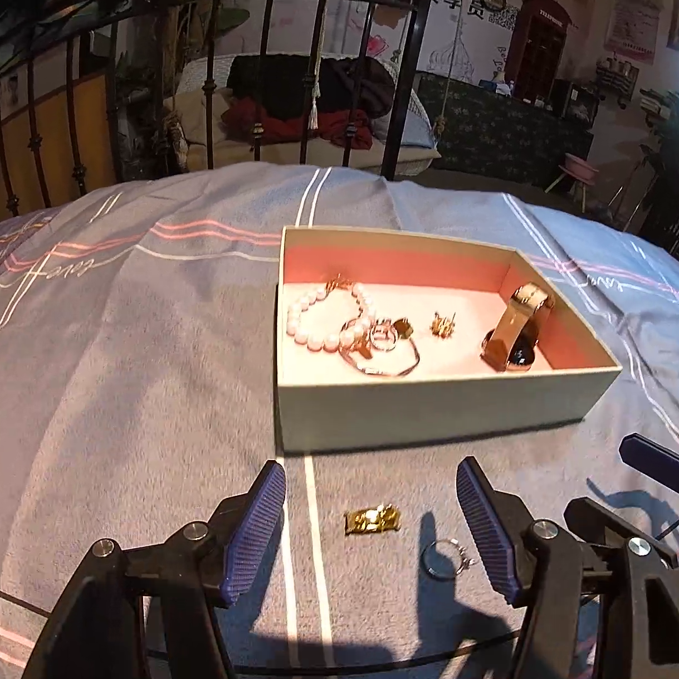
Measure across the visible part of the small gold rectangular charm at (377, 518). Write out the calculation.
Real size ≈ 2.4 cm
Endpoints: (345, 521), (400, 517)
Size in pixels = √((400 − 345)² + (521 − 517)²) = 55 px
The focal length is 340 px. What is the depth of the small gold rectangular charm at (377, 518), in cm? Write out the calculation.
Depth = focal length × real size / size in pixels = 340 × 2.4 / 55 = 14.8 cm
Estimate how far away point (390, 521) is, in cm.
14.1
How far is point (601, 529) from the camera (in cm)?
9.7
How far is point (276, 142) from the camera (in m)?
1.03
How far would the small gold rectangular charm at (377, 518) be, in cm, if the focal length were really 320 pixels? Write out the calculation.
Depth = focal length × real size / size in pixels = 320 × 2.4 / 55 = 14.0 cm
